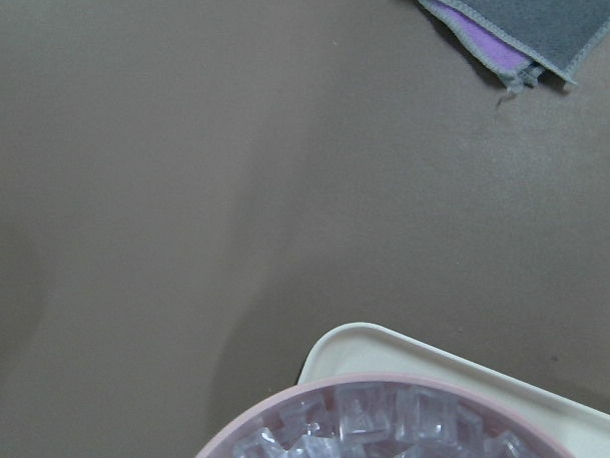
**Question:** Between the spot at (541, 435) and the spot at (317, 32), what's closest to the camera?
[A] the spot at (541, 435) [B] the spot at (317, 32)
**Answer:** A

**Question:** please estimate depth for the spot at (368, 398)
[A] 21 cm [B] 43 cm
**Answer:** A

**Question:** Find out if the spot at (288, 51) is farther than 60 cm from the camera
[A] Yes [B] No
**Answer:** B

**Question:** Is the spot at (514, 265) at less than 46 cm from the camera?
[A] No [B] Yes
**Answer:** B

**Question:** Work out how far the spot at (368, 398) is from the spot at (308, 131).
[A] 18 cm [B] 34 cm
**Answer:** A

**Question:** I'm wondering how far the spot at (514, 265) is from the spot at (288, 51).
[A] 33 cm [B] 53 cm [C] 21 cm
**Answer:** C

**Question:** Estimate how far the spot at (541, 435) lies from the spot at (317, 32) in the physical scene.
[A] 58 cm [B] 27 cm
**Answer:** B

